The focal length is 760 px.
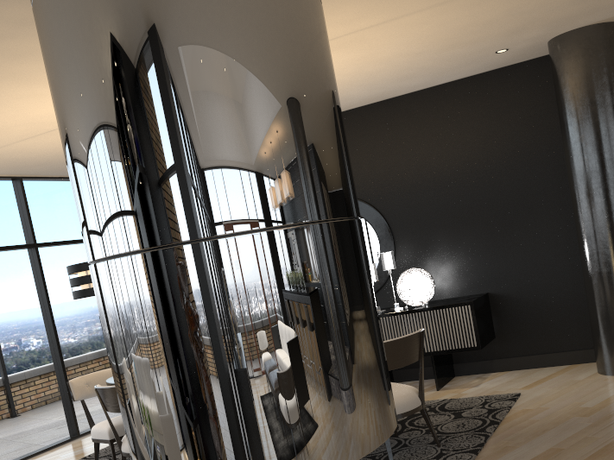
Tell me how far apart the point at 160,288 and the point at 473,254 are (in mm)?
5832

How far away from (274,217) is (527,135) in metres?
5.61

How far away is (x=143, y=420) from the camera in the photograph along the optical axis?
65.9 inches

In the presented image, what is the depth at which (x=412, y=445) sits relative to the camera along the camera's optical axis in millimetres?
5029

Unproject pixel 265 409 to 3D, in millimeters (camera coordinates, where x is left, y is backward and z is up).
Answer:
(93, -1671, -400)

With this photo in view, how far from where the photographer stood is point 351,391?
6.06 ft

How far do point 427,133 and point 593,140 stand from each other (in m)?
1.70

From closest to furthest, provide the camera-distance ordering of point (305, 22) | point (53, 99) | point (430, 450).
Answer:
point (53, 99)
point (305, 22)
point (430, 450)

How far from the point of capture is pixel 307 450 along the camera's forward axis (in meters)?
1.71

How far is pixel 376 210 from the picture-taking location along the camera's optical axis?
7.54 metres

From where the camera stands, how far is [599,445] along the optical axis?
4.33 meters

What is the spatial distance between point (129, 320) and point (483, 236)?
5.82 meters

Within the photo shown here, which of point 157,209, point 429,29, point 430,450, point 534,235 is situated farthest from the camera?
point 534,235

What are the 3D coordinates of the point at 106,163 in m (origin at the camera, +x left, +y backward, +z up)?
(0.43, -1.67, 0.14)

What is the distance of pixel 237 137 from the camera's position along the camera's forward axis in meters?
1.72

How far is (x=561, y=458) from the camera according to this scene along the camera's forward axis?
4.22m

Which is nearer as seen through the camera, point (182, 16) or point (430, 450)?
point (182, 16)

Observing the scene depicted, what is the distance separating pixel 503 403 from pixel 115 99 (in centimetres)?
479

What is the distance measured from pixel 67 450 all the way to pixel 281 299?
6.29 meters

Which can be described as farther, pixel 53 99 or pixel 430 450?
pixel 430 450

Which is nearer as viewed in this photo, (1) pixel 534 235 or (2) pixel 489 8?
(2) pixel 489 8

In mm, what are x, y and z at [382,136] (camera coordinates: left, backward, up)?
(-732, -7503, 883)

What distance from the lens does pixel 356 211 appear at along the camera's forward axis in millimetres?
2081
